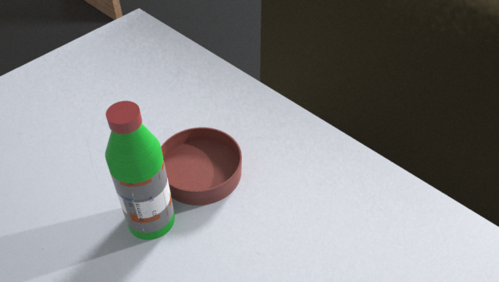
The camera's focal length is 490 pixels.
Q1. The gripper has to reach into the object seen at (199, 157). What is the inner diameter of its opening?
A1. 9.8 cm

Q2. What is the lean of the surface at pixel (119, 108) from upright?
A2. 90°

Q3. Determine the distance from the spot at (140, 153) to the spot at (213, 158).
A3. 17.2 cm

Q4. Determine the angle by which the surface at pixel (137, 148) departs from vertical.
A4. 22°

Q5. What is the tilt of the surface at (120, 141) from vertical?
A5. 22°

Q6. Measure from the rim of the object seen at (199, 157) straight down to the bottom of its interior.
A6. 2.1 cm

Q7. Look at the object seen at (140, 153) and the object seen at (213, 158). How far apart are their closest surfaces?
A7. 0.9 cm

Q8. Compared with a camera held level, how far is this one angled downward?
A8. 47°

